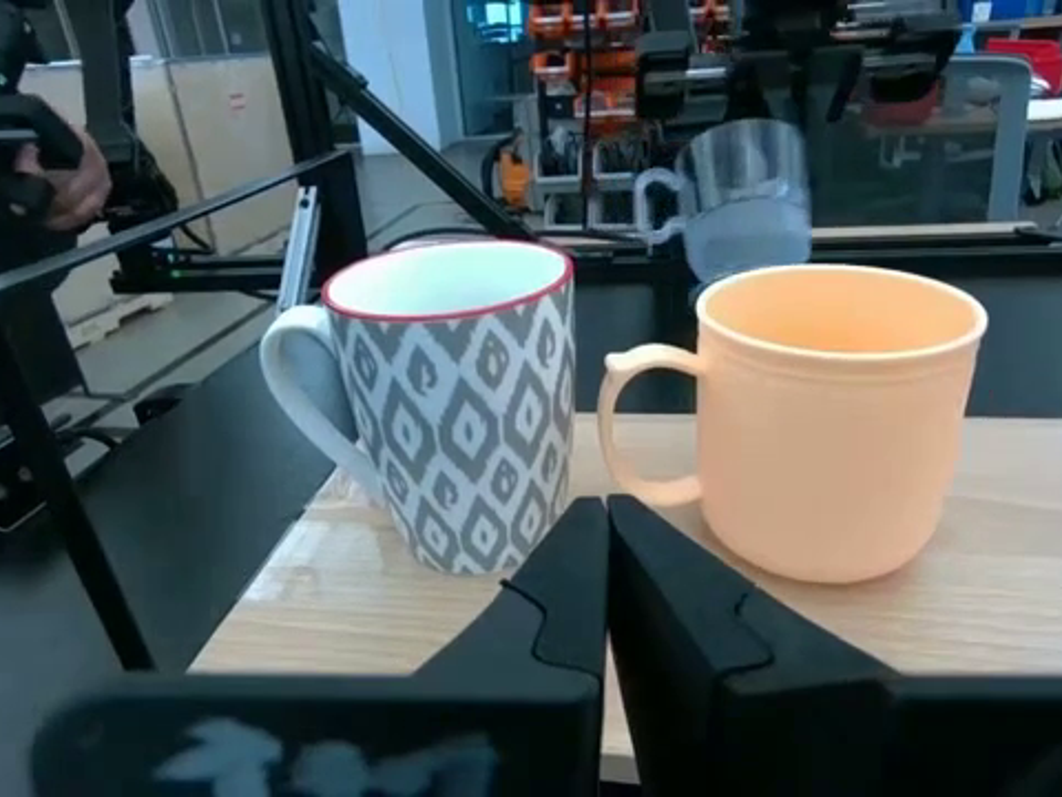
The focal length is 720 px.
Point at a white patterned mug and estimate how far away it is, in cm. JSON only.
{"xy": [443, 319], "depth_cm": 20.5}
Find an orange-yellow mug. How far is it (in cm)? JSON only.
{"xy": [830, 366], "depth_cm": 19.5}
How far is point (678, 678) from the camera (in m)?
0.068
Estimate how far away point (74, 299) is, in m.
2.923
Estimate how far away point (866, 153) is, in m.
1.269
